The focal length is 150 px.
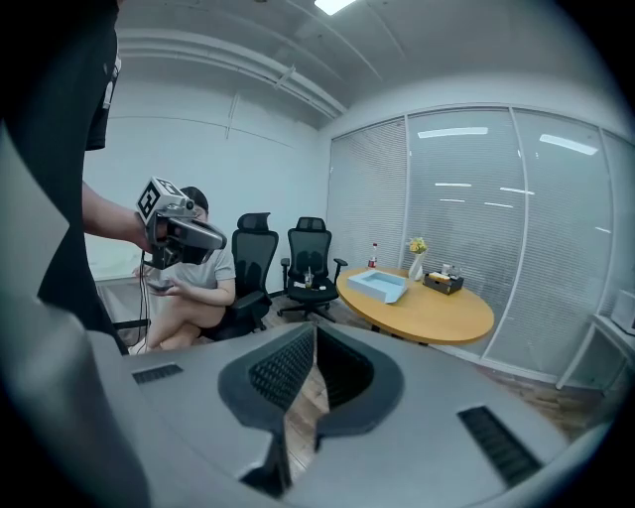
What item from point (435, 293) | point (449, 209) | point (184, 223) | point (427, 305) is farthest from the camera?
point (449, 209)

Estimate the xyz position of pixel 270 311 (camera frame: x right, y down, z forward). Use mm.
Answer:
(-594, 770, 1729)

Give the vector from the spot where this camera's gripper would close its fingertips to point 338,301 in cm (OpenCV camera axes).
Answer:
(30.0, 69.1, 195.0)

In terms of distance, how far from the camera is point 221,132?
4.102 ft

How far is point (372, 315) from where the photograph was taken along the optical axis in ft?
1.857

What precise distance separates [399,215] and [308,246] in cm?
107.3

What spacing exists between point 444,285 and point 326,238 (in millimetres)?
1314

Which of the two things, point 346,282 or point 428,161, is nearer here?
point 346,282

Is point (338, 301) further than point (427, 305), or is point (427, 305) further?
point (338, 301)

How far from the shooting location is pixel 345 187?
1892 mm

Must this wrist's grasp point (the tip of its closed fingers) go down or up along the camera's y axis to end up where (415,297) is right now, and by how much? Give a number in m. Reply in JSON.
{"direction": "down", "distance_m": 0.220}

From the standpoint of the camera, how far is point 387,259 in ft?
5.084

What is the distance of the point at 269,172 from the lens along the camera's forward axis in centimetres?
171.9

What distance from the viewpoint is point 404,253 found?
1402mm

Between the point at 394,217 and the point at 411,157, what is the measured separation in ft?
2.181

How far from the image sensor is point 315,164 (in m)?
2.153

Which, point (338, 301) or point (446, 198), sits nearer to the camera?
point (446, 198)

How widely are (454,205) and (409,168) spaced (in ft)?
1.910

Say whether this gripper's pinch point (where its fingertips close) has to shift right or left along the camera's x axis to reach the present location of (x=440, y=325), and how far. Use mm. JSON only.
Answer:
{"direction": "right", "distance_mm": 503}

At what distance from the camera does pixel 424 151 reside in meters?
1.135

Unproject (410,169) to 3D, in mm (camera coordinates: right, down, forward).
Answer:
(933, -812, 1271)

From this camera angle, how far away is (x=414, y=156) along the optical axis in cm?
121.9

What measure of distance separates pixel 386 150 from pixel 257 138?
155.3cm

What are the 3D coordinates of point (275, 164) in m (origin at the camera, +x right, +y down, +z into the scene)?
(-0.558, -1.105, 1.753)

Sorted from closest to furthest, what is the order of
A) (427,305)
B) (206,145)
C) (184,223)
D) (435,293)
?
(184,223) → (427,305) → (435,293) → (206,145)

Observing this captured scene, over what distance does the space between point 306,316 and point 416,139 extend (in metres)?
2.253

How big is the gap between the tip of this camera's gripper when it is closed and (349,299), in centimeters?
63.7
